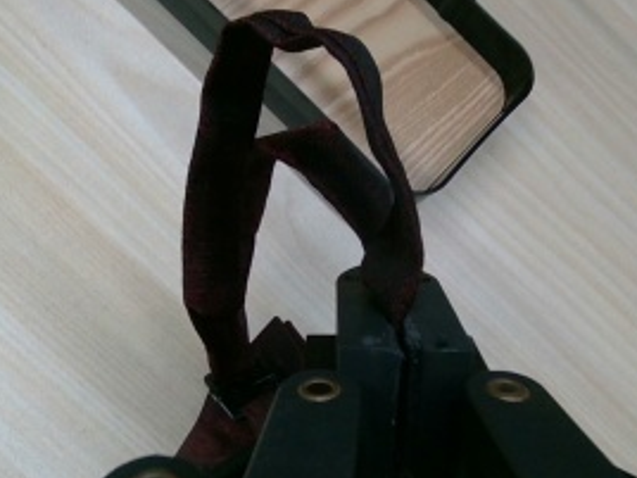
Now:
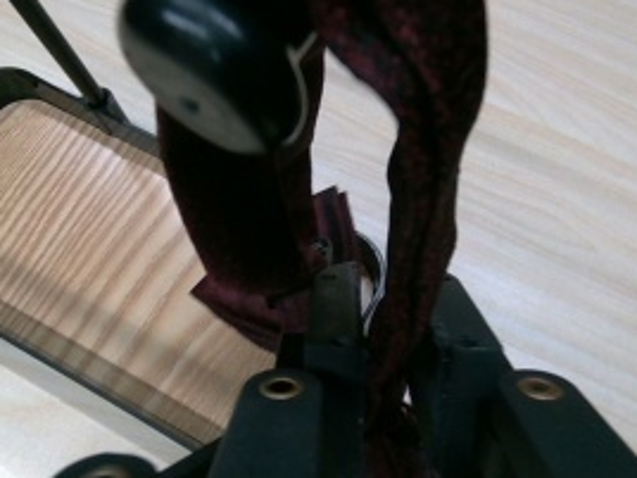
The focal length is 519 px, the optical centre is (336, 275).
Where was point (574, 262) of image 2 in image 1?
out of view
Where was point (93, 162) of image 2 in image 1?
out of view
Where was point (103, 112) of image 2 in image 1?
out of view
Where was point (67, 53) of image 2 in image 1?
out of view
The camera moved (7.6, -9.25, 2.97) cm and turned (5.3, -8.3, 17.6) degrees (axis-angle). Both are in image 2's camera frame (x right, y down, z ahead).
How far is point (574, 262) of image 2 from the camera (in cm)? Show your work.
Same point in image 1: out of view, so can't triangulate
Estimated depth ≈ 23.2 cm
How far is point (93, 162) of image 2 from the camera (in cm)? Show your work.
Same point in image 1: out of view, so can't triangulate
Estimated depth ≈ 23.5 cm
